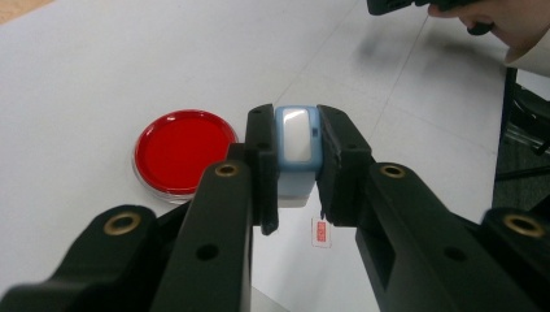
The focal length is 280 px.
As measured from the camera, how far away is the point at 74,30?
0.976 feet

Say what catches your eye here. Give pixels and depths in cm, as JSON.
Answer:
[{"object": "small light-blue stamp", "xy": [296, 138], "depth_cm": 10.2}]

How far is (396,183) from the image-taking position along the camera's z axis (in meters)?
0.074

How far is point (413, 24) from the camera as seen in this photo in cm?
36.5

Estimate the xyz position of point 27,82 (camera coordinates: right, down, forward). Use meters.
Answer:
(-0.225, -0.067, 0.254)

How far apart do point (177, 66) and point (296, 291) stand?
23.2 centimetres

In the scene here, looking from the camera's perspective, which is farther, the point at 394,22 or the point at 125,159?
the point at 394,22

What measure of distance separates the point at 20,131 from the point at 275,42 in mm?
251

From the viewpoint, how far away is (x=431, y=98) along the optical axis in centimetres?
29.0

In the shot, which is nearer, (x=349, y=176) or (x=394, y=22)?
(x=349, y=176)

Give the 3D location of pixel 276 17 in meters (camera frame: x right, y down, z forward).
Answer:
(0.002, -0.170, 0.345)

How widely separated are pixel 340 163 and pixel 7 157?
0.257 meters

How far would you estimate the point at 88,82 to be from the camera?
0.854ft

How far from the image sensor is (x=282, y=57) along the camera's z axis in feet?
0.998

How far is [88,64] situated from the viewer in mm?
273

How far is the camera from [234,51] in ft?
0.995

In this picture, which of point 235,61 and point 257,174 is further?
point 235,61

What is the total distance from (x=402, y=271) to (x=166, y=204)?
0.178 metres
